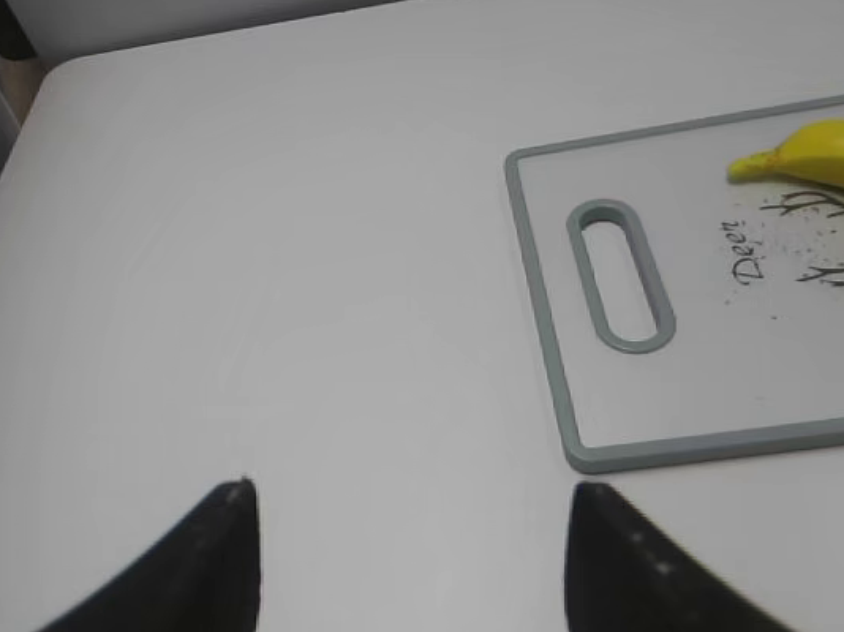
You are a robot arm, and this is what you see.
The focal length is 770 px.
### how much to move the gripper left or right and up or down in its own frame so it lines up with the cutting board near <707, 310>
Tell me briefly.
It's 15.5 centimetres to the right and 5.6 centimetres down.

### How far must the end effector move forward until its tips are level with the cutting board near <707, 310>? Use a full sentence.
The along-axis distance from the fingertips to the cutting board near <707, 310> works out to 28.0 centimetres.

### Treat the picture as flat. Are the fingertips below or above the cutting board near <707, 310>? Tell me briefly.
In the picture, the fingertips are below the cutting board near <707, 310>.

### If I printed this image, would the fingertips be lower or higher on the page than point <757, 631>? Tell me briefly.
The fingertips are higher in the image.

